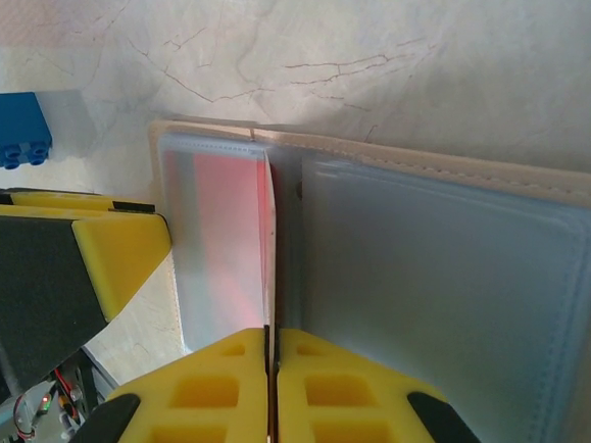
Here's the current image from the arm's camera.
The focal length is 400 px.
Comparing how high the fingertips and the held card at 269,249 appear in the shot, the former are lower.
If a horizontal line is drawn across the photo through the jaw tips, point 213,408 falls below it.
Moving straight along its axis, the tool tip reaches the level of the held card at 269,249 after 3.5 cm.
